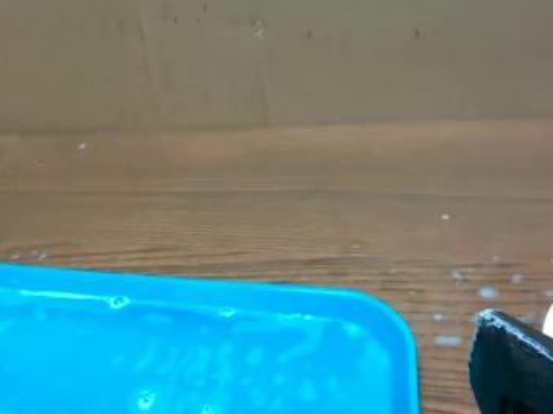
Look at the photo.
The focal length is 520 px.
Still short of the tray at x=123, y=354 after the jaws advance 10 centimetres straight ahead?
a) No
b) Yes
b
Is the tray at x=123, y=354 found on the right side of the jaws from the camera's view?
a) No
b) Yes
a
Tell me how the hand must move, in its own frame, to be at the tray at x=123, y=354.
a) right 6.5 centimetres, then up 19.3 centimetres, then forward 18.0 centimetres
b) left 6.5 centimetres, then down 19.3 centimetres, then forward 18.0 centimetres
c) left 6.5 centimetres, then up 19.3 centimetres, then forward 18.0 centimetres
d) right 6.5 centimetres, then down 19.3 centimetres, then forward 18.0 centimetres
b
